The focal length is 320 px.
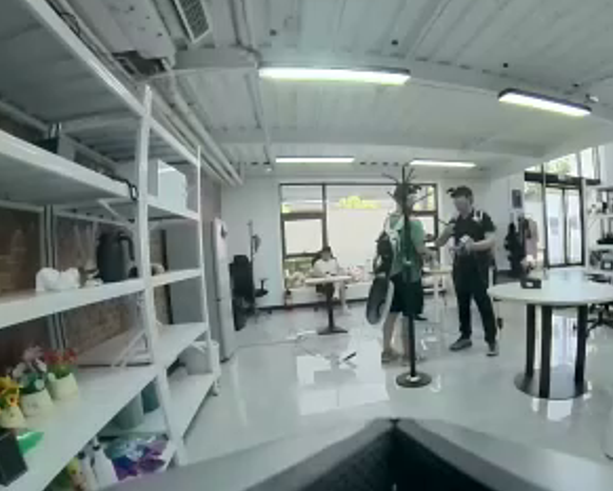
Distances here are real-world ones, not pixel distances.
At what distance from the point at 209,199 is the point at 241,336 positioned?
89.83 inches

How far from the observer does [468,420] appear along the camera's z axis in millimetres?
1550

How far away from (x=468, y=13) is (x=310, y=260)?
402.0 centimetres

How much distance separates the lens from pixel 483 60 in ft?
8.11

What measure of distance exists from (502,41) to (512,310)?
12.337 ft

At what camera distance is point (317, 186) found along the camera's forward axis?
5286mm

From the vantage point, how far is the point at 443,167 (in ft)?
15.48

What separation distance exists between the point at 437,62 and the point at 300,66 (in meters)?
1.37

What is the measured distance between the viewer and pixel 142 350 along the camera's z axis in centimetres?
164.6

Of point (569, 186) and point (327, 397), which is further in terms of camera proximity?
point (569, 186)

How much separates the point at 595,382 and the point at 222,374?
10.478 ft

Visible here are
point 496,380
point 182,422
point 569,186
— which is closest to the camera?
point 182,422

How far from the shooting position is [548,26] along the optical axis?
180.4cm

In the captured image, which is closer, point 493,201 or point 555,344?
point 555,344

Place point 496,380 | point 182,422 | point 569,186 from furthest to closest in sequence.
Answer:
1. point 569,186
2. point 496,380
3. point 182,422

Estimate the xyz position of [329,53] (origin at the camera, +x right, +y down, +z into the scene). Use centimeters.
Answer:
(13.3, -169.3, 263.5)

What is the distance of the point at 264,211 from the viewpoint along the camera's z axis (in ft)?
18.23

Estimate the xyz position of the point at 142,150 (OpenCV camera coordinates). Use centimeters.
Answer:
(-81.1, -45.9, 154.1)

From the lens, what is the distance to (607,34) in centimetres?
163.1

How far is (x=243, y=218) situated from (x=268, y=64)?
352.6 cm

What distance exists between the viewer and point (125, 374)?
1408 millimetres

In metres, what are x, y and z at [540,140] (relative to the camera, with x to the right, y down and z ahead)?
(3.649, -1.826, 4.111)

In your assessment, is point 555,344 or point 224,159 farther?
point 224,159
